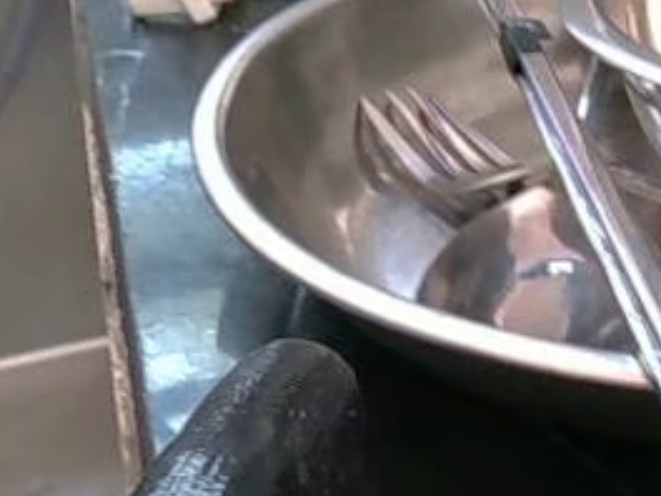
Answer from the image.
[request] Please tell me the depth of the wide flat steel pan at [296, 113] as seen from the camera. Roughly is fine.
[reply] That's 21 cm.
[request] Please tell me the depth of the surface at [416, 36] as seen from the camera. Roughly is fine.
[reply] That's 24 cm.
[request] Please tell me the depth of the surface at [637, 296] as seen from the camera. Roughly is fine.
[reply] That's 12 cm.
